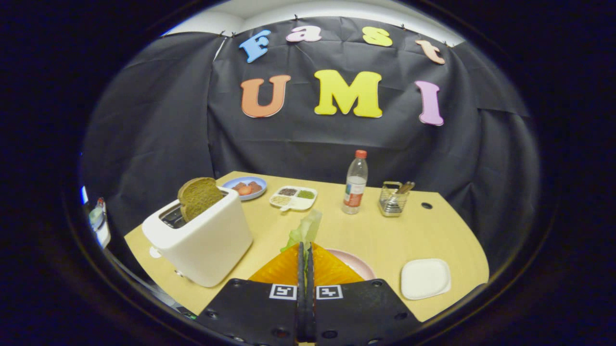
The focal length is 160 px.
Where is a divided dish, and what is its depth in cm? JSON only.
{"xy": [293, 198], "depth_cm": 56.5}
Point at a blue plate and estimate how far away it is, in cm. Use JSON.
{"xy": [255, 196], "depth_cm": 56.1}
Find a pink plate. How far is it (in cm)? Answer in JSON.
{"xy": [358, 263], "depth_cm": 26.1}
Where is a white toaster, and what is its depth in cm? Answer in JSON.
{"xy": [202, 242], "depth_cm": 16.9}
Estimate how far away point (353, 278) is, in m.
0.08
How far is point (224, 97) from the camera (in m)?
0.76
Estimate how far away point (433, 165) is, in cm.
71.0
